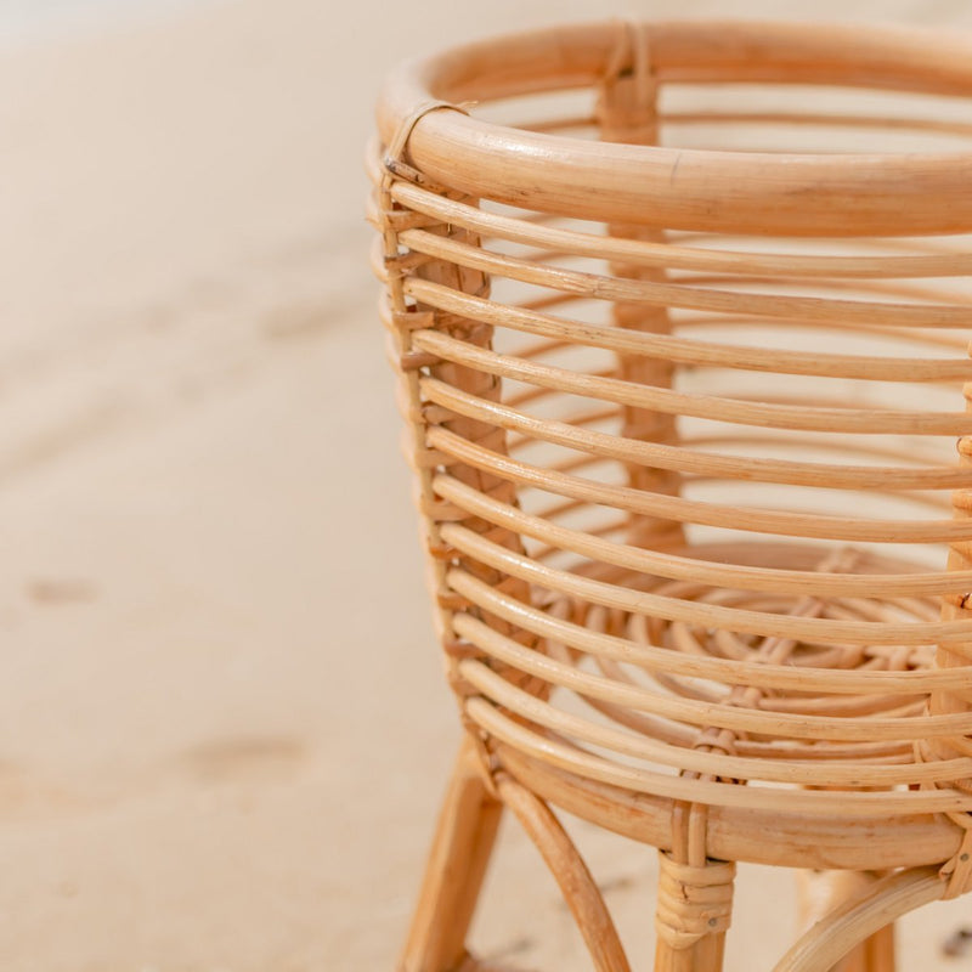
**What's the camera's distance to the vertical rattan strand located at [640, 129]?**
34.8 in.

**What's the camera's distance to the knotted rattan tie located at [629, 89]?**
34.5 in.

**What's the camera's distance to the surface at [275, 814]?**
42.9 in.

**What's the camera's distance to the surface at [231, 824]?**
42.6 in.

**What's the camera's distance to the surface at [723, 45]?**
34.6 in.

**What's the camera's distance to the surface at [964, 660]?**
27.0 in.

